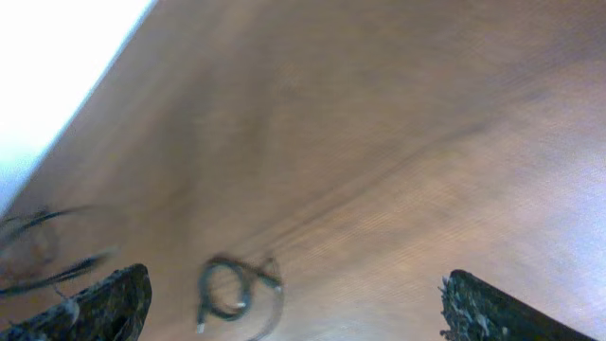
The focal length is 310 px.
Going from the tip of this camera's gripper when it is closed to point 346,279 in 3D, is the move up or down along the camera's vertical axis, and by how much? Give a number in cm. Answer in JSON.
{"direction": "down", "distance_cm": 9.6}

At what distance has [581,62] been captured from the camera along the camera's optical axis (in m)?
0.259

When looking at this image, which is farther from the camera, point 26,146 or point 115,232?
point 26,146

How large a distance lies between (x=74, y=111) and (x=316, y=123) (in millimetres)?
487

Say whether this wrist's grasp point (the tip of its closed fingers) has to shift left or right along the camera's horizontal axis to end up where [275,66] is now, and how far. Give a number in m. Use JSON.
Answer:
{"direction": "left", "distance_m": 0.031}

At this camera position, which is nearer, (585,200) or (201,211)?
(585,200)

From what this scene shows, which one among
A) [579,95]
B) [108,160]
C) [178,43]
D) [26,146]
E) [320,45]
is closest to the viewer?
[579,95]

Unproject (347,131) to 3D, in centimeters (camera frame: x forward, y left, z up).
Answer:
(35.0, -5.4, 4.4)

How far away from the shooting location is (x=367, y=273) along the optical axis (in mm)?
354

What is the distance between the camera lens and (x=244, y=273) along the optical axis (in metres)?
0.429

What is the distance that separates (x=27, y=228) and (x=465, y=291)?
0.880m

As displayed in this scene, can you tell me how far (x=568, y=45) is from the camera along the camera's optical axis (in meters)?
0.262

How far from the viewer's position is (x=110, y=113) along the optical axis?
1.718ft

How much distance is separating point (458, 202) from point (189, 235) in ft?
1.216

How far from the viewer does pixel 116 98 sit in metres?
0.512

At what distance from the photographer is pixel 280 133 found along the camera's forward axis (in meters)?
0.387

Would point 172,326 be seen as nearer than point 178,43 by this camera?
No

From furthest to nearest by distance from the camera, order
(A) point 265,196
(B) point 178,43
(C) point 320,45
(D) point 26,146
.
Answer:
(D) point 26,146 > (B) point 178,43 > (A) point 265,196 > (C) point 320,45

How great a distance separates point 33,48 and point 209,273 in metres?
0.408

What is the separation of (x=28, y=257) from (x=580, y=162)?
0.968 metres

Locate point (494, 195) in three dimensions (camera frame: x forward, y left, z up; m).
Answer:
(0.294, -0.187, -0.024)

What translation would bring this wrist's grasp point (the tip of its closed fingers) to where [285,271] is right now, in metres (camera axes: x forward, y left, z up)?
(0.306, 0.019, -0.097)

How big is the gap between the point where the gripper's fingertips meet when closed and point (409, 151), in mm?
262

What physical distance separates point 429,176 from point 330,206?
115 mm

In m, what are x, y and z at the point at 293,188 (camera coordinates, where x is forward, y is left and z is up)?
(0.386, 0.009, -0.023)

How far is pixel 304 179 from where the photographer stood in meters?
0.379

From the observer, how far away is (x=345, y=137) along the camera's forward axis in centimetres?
35.2
